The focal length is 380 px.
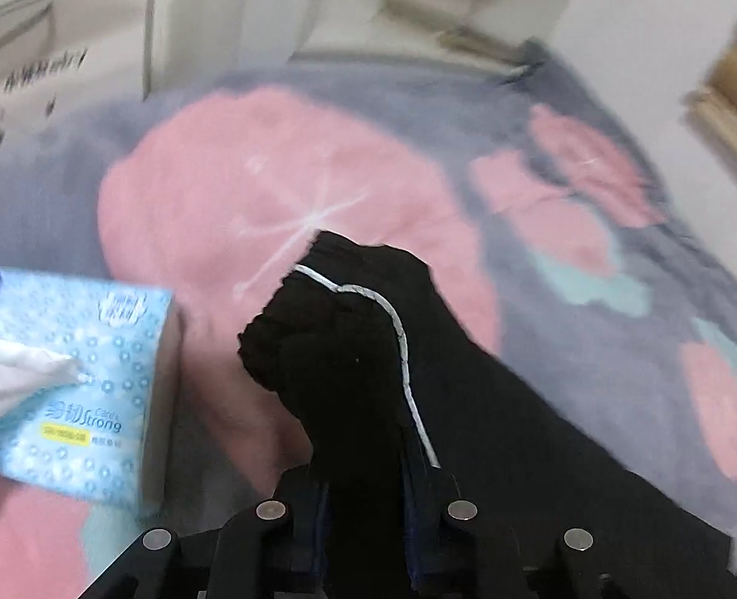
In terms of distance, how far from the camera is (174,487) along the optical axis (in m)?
0.153

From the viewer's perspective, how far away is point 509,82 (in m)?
0.684

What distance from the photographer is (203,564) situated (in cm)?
5.8

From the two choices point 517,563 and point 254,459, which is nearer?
point 517,563

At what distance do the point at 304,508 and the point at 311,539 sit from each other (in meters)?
0.011

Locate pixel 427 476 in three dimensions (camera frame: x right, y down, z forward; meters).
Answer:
(0.015, 0.044, 0.087)

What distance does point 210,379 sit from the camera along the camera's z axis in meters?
0.180

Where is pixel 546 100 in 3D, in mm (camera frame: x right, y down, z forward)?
(369, -429, 656)

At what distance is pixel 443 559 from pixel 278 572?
33 mm

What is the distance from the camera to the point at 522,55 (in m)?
0.671

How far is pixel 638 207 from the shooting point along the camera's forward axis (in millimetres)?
539

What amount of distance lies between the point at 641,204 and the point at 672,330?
0.300 meters

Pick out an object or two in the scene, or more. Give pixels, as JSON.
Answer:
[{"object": "blue tissue box", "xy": [73, 374]}, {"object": "jacket", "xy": [342, 349]}, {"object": "grey bedspread", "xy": [593, 300]}]

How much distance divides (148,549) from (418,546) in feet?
0.186

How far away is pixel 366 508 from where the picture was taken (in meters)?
0.103

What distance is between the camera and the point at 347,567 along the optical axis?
0.099 meters

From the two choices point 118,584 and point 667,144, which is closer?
point 118,584

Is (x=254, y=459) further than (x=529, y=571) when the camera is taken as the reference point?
Yes
